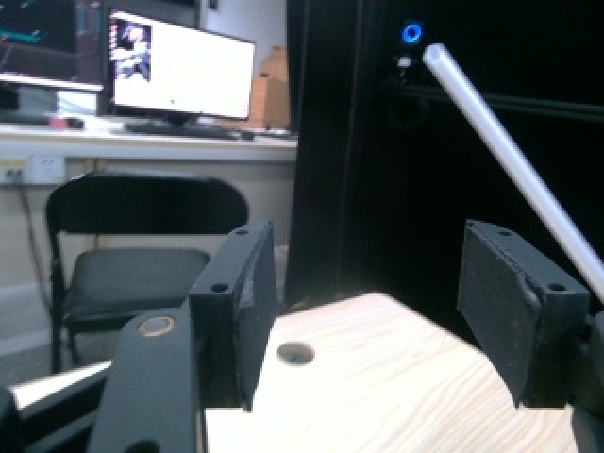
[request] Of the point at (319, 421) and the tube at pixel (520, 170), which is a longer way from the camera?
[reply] The point at (319, 421)
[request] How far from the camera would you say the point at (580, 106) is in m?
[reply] 1.091 meters
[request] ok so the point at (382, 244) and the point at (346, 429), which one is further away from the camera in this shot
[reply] The point at (382, 244)
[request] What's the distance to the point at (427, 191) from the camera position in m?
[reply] 1.649 meters
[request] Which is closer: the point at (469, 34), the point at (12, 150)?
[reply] The point at (12, 150)
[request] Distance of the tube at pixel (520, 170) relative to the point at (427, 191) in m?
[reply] 1.454 meters
